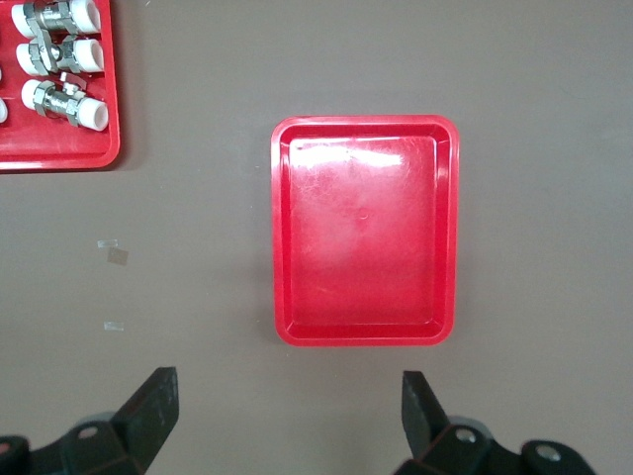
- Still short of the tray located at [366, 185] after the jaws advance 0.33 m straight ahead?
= yes
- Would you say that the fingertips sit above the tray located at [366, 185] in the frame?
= no
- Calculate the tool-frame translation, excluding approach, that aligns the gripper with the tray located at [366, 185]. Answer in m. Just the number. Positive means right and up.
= (0.085, 0.091)
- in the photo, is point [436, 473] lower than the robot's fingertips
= yes
